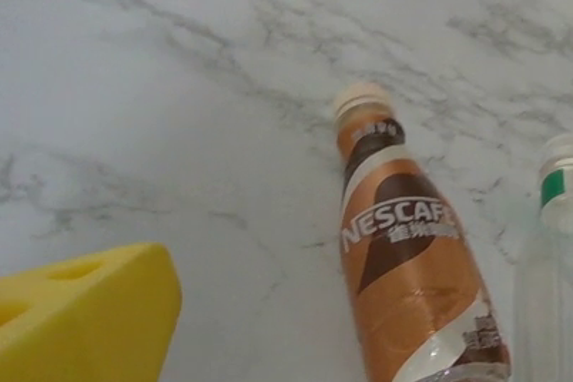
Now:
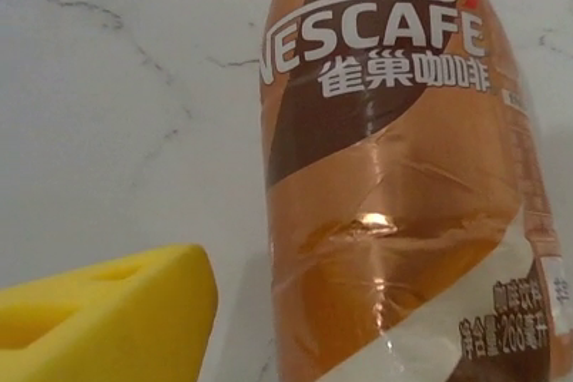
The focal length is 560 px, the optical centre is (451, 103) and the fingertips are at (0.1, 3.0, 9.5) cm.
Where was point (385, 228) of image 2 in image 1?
[427, 292]
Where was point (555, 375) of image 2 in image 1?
[504, 360]
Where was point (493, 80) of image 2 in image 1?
[460, 235]
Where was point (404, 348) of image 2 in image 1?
[442, 341]
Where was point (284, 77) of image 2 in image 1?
[368, 237]
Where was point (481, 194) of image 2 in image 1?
[462, 281]
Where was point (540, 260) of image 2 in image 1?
[491, 312]
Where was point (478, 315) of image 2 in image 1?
[470, 331]
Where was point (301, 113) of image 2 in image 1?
[380, 251]
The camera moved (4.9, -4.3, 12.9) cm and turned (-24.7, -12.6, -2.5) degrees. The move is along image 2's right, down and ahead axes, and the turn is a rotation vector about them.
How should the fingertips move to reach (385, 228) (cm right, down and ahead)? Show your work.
Same point in image 1: (427, 292)
Lens distortion: small
With the camera's turn undone = (427, 292) rotated by (24.7, 12.6, 2.5) degrees = (549, 45)
Shift in y = 45 - 228 = -183 px
Pixels from centre = 45 - 103 = -58 px
Depth = (focal length × move down - pixels from centre × move ahead) / shift = (560 × (-4.3) - (-58) × 12.9) / (-183) = (-2408 - (-748.2)) / (-183) = -1659.8 / (-183) = 9.1 cm
Right of the camera = (x - centre x) × depth / focal length = (385 - 451) × 9.1 / 560 = -1.1 cm
Down from the camera = (y - centre y) × depth / focal length = (228 - 103) × 9.1 / 560 = 2.0 cm
Offset = (right, down, depth) - fingertips = (-1.1, 2.0, 9.1) - (0.1, 3.0, 9.5) = (-1.2, -1.0, -0.4) cm
Would the fingertips close on that exact spot? maybe
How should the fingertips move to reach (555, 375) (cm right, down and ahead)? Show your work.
Same point in image 1: (504, 360)
Lens distortion: small
With the camera's turn undone = (504, 360) rotated by (24.7, 12.6, 2.5) degrees = (618, 111)
Shift in y = 111 - 375 = -264 px
Pixels from centre = 111 - 103 = 8 px
Depth = (focal length × move down - pixels from centre × move ahead) / shift = (560 × (-4.3) - 8 × 12.9) / (-264) = (-2408 - 103.2) / (-264) = -2511.2 / (-264) = 9.5 cm
Right of the camera = (x - centre x) × depth / focal length = (555 - 451) × 9.5 / 560 = 1.8 cm
Down from the camera = (y - centre y) × depth / focal length = (375 - 103) × 9.5 / 560 = 4.6 cm
Offset = (right, down, depth) - fingertips = (1.8, 4.6, 9.5) - (0.1, 3.0, 9.5) = (1.7, 1.6, 0.0) cm
Would the fingertips close on that exact spot? maybe
